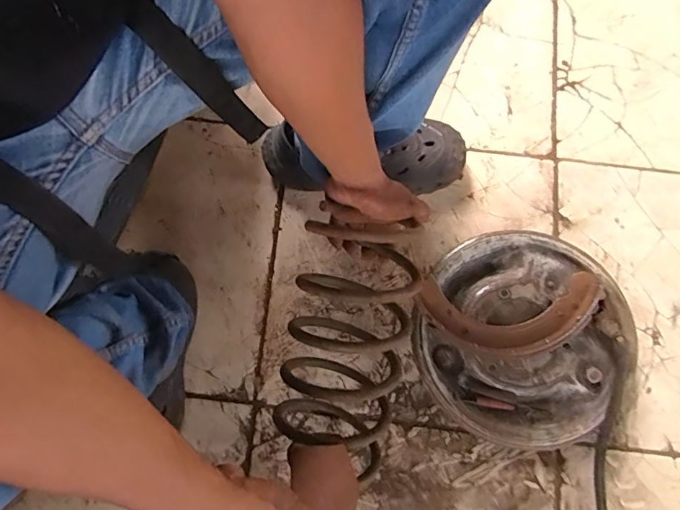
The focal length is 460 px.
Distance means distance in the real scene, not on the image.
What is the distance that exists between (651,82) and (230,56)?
28.38 inches

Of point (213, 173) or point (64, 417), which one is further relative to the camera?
point (213, 173)

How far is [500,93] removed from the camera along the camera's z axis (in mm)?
755

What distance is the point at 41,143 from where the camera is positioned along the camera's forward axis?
31.0 centimetres

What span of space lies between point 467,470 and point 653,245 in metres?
0.42

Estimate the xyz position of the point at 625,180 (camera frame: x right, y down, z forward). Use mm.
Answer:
(429, -113, 727)

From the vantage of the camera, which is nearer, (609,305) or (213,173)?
(609,305)

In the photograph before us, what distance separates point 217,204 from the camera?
0.67 meters

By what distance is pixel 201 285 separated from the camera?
63.9cm

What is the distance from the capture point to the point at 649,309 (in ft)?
2.25

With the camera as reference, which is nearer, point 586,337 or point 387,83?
point 387,83

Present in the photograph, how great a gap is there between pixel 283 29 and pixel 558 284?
0.50 m

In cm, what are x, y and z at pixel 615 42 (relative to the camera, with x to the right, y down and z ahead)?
(44.9, -34.8, 78.8)

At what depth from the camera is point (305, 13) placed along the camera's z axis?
293mm

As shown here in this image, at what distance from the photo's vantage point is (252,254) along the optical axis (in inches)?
26.05

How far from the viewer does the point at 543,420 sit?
60.0 cm

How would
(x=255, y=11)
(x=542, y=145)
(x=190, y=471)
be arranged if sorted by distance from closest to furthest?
(x=255, y=11)
(x=190, y=471)
(x=542, y=145)

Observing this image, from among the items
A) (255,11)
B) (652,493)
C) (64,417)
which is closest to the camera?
(64,417)

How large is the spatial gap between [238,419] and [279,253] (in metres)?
0.24

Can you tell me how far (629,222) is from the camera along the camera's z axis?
0.71 meters

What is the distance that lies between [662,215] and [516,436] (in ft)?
1.33

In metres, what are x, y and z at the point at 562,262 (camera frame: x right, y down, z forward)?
(0.296, 0.010, 0.637)

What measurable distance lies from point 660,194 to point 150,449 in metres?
0.77
